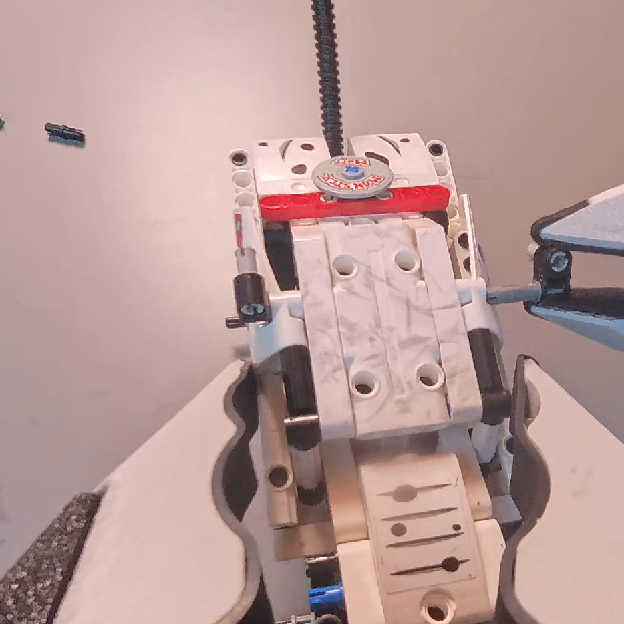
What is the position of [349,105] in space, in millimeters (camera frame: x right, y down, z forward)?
(24, -103, 311)

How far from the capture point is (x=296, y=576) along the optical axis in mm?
177

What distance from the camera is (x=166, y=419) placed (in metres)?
0.213

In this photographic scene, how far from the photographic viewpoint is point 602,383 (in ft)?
0.708

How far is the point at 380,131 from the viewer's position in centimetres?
30.0

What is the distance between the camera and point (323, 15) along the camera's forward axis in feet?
0.588

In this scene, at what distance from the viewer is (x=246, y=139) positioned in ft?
0.971

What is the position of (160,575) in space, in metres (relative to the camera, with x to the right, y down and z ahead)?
(-0.021, 0.038, 0.074)

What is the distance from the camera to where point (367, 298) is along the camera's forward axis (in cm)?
13.7

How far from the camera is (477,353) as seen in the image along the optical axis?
0.130m

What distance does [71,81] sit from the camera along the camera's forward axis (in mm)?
317

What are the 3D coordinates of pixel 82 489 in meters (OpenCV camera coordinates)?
(-0.080, 0.066, 0.199)
